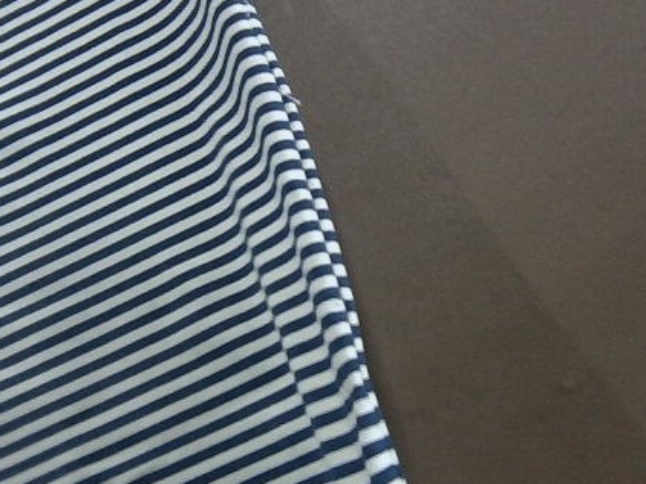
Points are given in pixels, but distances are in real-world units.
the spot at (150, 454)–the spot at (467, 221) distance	4 inches
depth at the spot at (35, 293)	9 inches
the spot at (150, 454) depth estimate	8 inches
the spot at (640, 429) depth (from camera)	7 inches
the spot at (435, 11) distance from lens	9 inches
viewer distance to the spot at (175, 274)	9 inches
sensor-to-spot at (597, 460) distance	7 inches
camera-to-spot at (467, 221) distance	8 inches
